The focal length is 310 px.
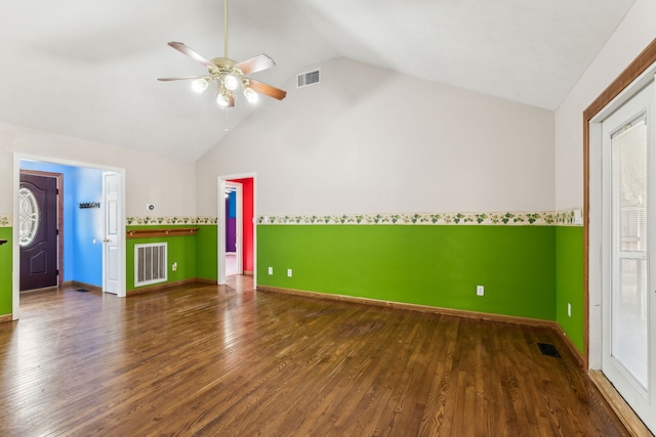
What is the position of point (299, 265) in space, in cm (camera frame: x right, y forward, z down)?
(-47, 511, 78)

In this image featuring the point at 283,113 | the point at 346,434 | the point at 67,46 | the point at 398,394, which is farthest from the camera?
the point at 283,113

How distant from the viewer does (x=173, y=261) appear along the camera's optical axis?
5.89 m

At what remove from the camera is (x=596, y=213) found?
7.93 feet

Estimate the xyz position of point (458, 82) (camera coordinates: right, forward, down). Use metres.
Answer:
(1.59, 3.76, -1.66)

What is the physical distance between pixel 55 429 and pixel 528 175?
4.66m

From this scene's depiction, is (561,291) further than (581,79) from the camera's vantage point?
Yes

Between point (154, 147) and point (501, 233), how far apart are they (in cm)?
561

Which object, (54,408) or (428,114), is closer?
(54,408)

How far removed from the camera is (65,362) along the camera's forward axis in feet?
8.82

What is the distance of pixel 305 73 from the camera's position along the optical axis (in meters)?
5.03

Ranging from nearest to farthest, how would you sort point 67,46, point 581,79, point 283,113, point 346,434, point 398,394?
point 346,434, point 398,394, point 581,79, point 67,46, point 283,113

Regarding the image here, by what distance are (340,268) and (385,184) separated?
1453 mm

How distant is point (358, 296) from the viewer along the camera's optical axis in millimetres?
4621

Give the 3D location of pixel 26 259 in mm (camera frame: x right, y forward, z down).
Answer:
(-5335, 5453, 725)

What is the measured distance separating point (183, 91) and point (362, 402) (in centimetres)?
458

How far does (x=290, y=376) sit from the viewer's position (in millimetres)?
2439

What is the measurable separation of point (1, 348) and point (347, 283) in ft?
12.7

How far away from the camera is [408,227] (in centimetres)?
424

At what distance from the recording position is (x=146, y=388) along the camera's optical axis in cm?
226

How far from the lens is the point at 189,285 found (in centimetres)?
599

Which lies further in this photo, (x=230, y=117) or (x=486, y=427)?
(x=230, y=117)

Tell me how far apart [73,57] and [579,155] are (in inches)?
204
